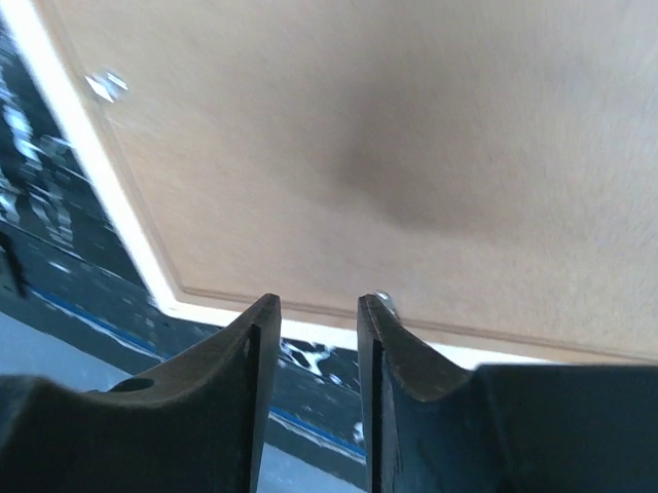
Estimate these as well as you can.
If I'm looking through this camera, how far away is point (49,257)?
30.9 cm

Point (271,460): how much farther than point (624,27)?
27.3 cm

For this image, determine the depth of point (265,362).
13.0 cm

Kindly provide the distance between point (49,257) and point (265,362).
25.1 cm

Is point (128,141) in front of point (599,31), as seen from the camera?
No

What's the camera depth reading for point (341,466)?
34.4 cm

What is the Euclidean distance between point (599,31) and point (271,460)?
38.2 cm

